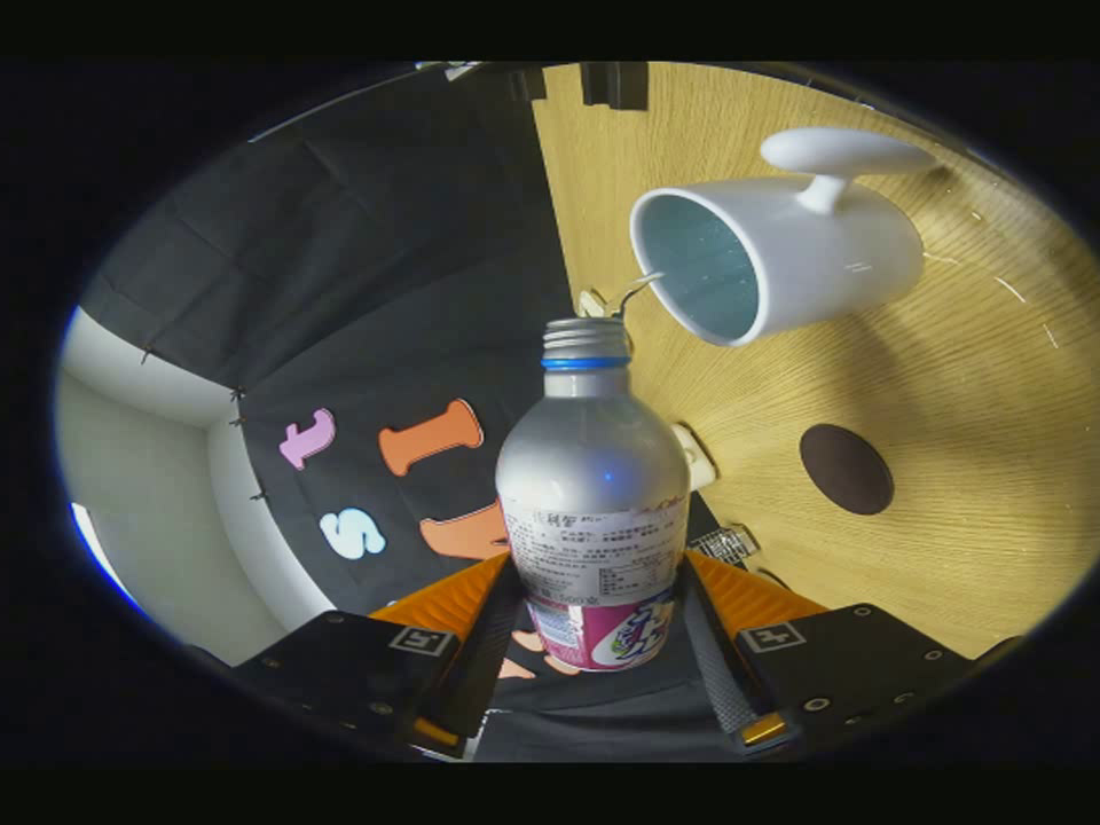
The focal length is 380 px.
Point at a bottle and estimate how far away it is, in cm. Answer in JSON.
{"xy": [590, 465], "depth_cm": 9.8}
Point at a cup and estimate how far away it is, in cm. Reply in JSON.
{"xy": [784, 253], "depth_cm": 6.6}
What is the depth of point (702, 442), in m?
0.406
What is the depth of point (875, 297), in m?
0.083
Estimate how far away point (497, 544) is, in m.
0.763
